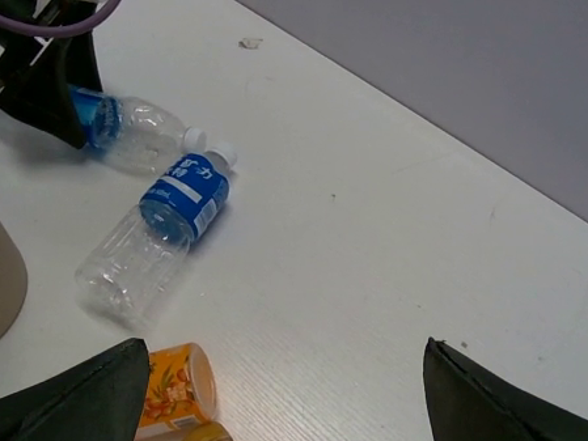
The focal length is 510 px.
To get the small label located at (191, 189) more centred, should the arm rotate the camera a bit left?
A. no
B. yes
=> B. yes
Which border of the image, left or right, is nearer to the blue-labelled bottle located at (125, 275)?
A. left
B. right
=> A. left
